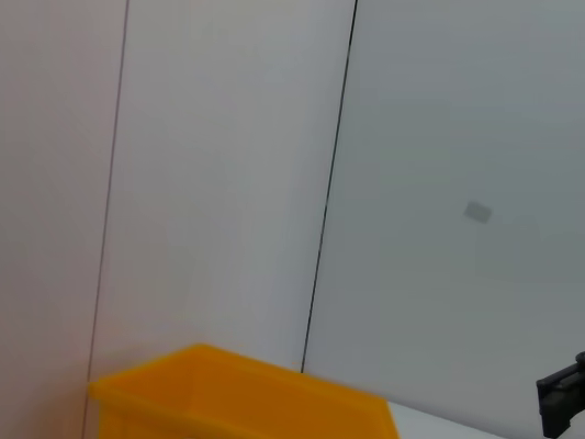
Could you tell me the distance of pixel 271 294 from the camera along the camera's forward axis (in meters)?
0.792

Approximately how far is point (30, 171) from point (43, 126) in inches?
1.29

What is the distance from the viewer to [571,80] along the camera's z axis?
2.455ft

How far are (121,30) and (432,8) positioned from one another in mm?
429

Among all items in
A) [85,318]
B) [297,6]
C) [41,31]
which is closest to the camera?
[41,31]

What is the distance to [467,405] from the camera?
2.657ft

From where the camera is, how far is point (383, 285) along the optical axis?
847 millimetres

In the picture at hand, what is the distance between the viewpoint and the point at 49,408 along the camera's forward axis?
1.720ft

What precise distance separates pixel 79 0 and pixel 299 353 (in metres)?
0.552

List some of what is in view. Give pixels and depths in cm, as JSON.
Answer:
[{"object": "yellow bin", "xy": [245, 411], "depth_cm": 57.2}]

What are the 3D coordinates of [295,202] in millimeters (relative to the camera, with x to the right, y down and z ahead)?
(4, -21, 802)

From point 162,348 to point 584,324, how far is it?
46.8 centimetres

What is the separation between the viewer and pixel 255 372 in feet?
1.867

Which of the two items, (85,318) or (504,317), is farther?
(504,317)

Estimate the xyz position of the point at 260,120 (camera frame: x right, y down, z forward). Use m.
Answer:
(-0.033, -0.105, 0.705)

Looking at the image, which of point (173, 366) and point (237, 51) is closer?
point (173, 366)

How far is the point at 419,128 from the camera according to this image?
81.9cm

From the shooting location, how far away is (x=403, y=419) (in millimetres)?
793
